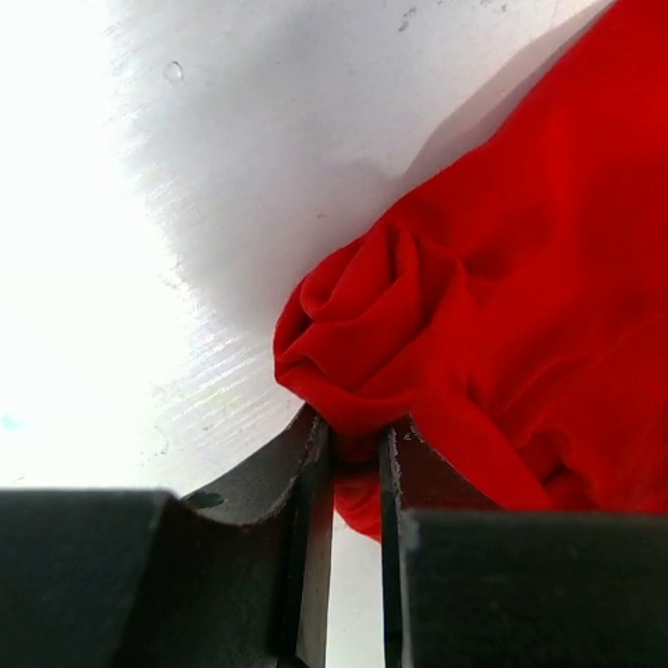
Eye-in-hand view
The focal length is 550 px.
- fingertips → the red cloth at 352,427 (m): 0.016
